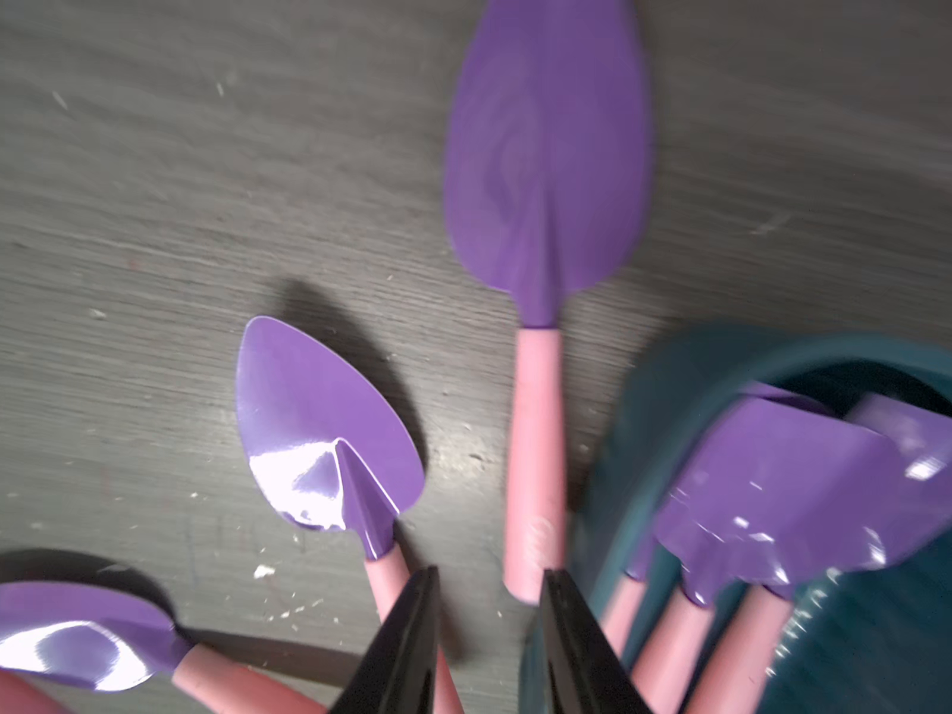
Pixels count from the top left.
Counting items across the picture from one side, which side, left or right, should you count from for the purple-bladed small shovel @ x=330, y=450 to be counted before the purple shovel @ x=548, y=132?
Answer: left
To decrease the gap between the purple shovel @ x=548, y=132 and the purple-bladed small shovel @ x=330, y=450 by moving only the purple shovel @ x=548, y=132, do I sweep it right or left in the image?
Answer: left
